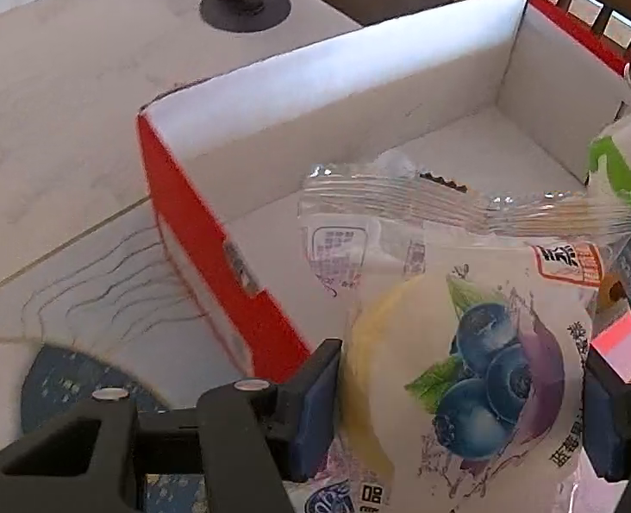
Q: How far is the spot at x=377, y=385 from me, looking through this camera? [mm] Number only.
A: 121
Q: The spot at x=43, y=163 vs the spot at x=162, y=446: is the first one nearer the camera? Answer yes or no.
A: no
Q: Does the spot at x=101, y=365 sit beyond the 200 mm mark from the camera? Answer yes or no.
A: yes
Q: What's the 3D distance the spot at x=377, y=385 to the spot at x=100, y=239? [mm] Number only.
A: 303
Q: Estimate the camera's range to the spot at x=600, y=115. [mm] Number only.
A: 380
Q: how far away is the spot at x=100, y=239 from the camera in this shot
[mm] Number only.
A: 385
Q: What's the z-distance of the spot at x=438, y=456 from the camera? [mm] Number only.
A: 120
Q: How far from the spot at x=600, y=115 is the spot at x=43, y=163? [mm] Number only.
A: 378
